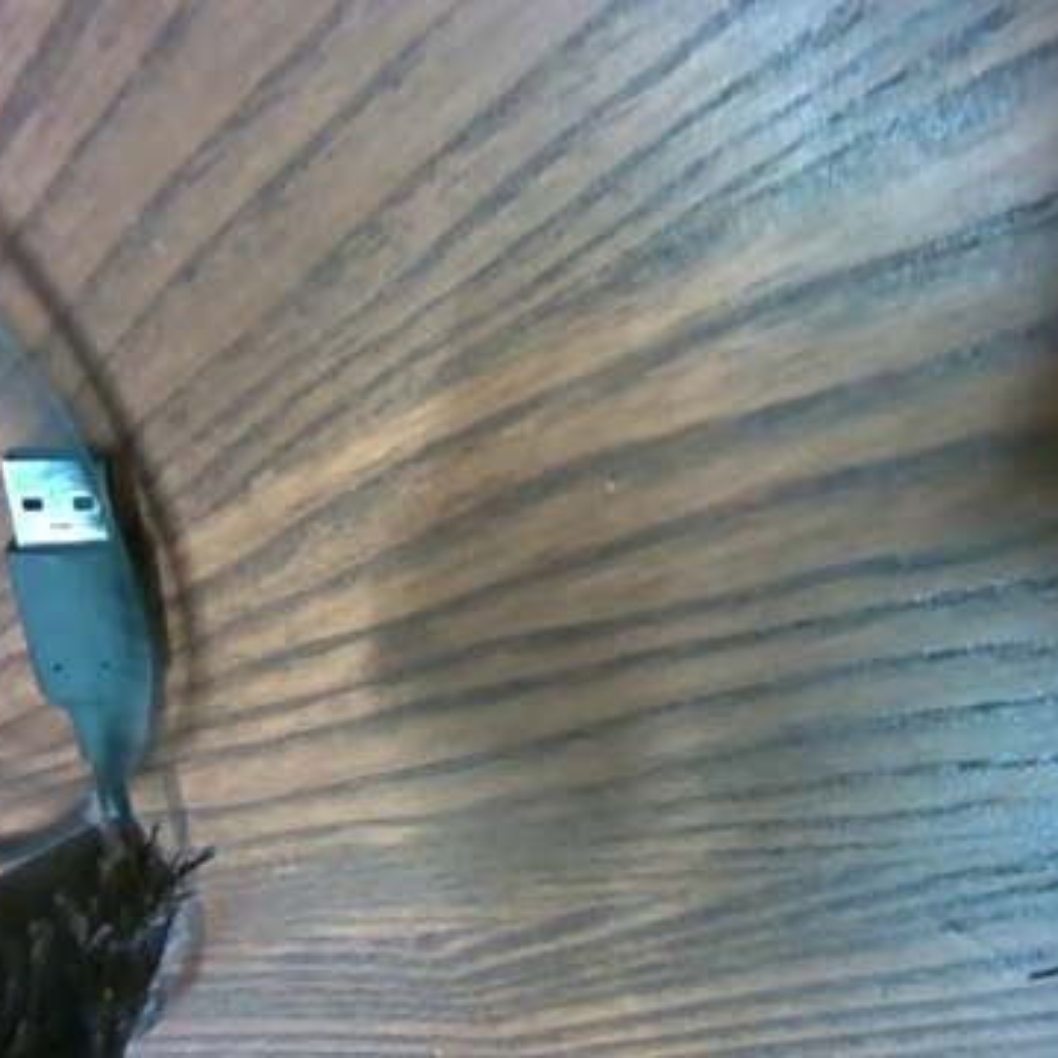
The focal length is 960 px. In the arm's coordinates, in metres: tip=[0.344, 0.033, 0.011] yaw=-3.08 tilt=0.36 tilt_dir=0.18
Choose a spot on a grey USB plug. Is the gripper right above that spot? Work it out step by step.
Grey USB plug: at (69, 559)
Where the gripper would land: (715, 741)
Gap right in the image ~ -0.093 m
Gap up in the image ~ 0.010 m
Image right, in the arm's axes = (cos(yaw), sin(yaw)) = (cos(-3.08), sin(-3.08)) = (-0.998, -0.062)
Image up, in the arm's axes = (-sin(yaw), cos(yaw)) = (0.062, -0.998)
Move = gap right * image right + gap up * image up = -0.093 * (-0.998, -0.062) + 0.010 * (0.062, -0.998) = (0.093, -0.004) m
New position = tip + move = (0.344, 0.033) + (0.093, -0.004) = (0.437, 0.029) m
Distance to move = sqrt(0.093**2 + (-0.004)**2) = 0.093 m
Lined up (within 0.02 m)? 0.093 >= 0.02, so no
